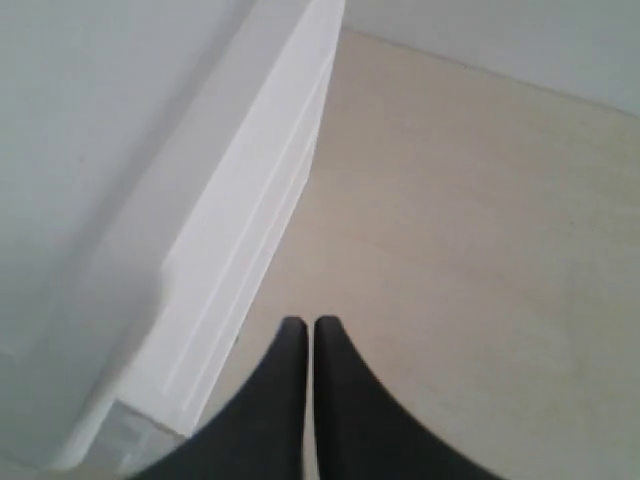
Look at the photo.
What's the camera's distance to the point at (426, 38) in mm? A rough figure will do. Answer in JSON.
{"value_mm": 501}
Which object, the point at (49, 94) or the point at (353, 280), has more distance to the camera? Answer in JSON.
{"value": "point at (353, 280)"}
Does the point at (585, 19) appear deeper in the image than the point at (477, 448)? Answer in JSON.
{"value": true}
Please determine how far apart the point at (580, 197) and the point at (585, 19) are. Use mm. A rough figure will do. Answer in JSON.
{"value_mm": 157}
